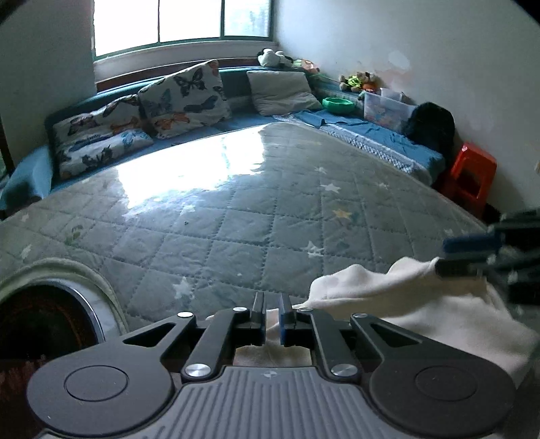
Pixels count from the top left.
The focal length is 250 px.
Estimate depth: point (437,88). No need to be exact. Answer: ~53 inches
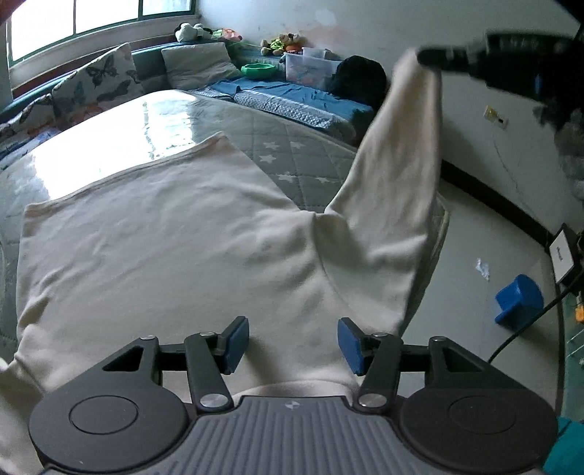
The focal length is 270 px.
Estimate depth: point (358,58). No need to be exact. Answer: ~54 inches
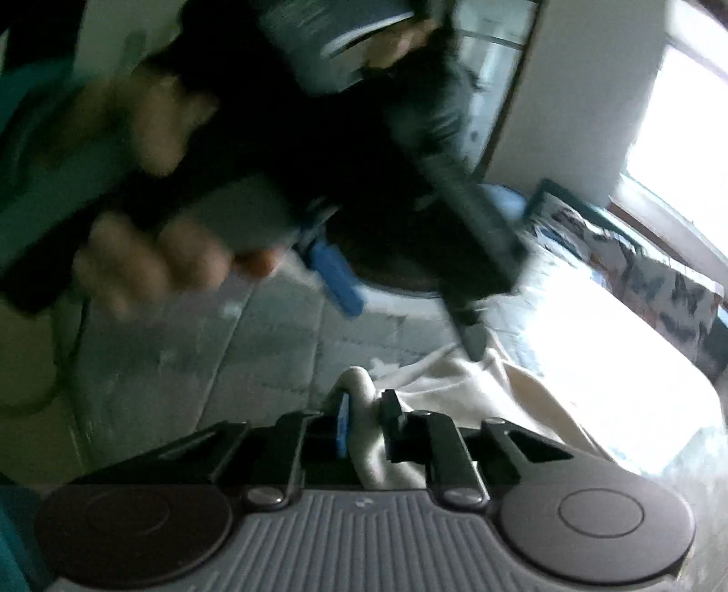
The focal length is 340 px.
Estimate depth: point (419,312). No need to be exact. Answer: ~11 inches
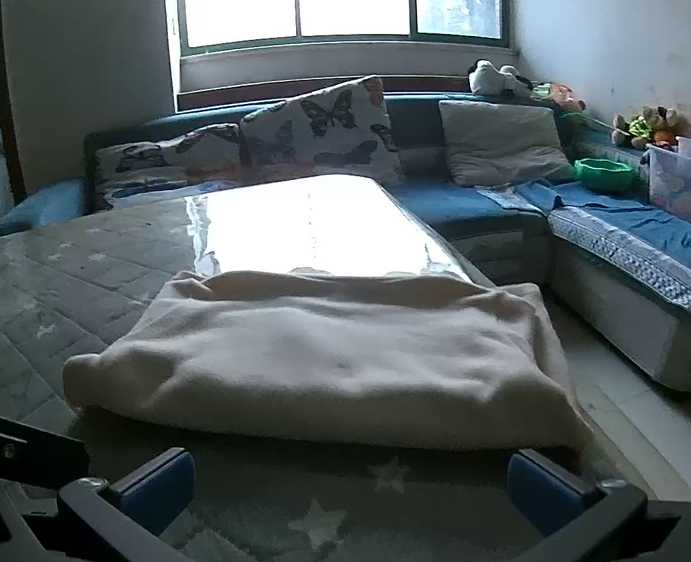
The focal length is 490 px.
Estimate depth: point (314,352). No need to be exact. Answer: ~10 inches
